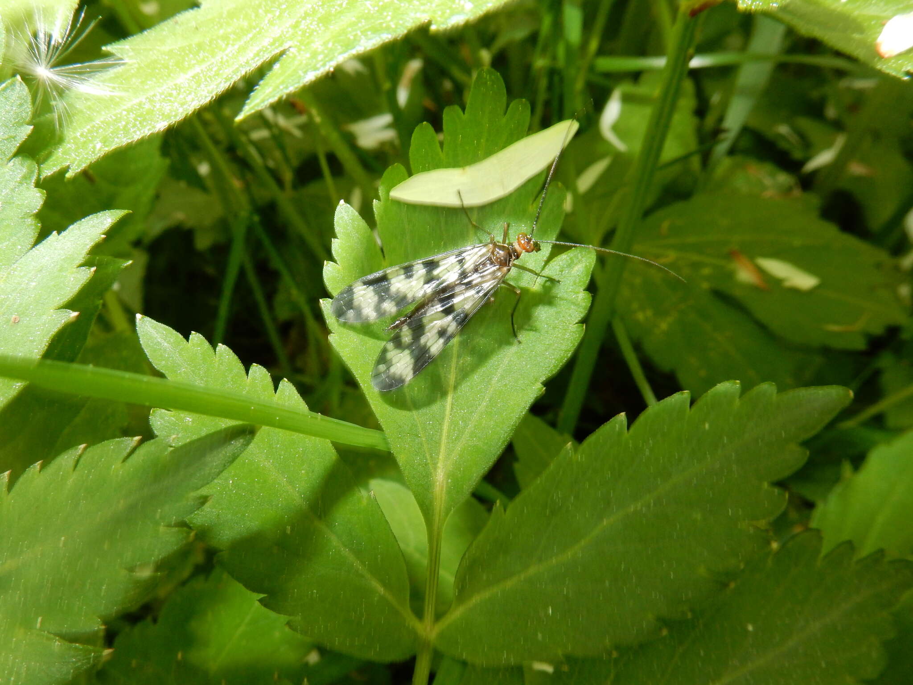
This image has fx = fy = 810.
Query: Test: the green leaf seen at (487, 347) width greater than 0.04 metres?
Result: No.
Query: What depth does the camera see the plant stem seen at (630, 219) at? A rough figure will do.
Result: About 0.08 metres.
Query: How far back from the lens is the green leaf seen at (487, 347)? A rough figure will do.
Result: That's 0.07 metres.
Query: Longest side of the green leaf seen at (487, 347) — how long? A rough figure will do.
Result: Looks like 0.04 metres.
